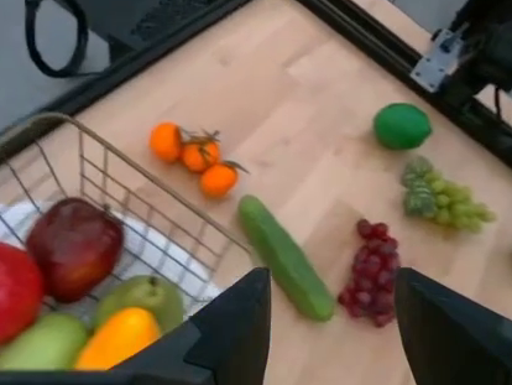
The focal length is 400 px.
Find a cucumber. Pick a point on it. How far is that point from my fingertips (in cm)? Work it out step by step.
Where the fingertips would meet: at (332, 285), depth ≈ 11.0 cm
Cucumber: at (280, 253), depth ≈ 44.1 cm
Ahead = object depth − fingertip depth = 44.1 − 11.0 = 33.1 cm
Right of the fingertips ≈ -2.7 cm
Down from the fingertips ≈ 2.2 cm
Distance = √(ahead² + right² + down²) = √(33.1² + (-2.7)² + 2.2²) = 33.3 cm
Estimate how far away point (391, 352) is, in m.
0.471
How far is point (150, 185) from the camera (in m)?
0.456
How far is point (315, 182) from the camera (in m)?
0.539
